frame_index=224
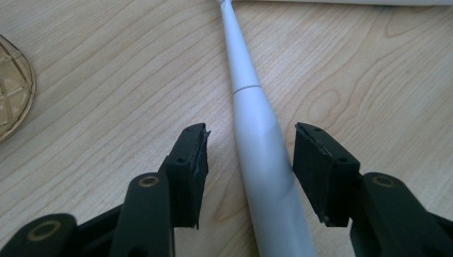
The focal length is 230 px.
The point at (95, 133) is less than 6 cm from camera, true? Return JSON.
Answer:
{"value": false}
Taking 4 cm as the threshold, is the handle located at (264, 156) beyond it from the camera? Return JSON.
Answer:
{"value": true}
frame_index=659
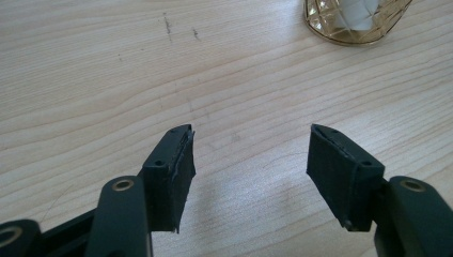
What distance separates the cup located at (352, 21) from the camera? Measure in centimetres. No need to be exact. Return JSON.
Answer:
{"value_cm": 17}
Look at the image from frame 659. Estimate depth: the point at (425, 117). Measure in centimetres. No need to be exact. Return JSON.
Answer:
{"value_cm": 14}
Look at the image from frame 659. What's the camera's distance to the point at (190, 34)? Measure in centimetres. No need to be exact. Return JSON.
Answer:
{"value_cm": 19}
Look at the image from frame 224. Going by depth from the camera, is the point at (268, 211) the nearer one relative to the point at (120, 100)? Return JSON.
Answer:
{"value": true}
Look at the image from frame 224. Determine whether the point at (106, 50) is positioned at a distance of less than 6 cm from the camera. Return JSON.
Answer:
{"value": false}
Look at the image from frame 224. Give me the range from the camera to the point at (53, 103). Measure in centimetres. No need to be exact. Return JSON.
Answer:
{"value_cm": 13}
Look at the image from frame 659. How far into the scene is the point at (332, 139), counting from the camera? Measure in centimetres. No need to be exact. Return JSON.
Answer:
{"value_cm": 9}
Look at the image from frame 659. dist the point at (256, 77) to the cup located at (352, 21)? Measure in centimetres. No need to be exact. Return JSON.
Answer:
{"value_cm": 8}
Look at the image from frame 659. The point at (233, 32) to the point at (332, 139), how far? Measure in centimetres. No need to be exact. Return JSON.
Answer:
{"value_cm": 14}
